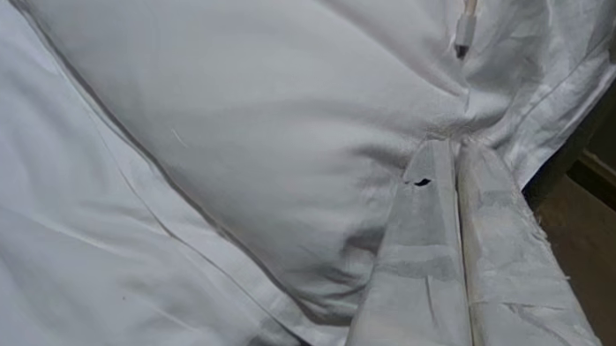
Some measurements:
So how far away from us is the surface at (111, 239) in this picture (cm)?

about 35.8 cm

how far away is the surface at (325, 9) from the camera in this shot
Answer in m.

about 0.336 m

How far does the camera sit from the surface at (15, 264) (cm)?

about 35.6 cm

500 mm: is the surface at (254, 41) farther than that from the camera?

no

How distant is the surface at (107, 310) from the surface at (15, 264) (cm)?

about 6.2 cm

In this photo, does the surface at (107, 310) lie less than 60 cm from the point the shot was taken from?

yes

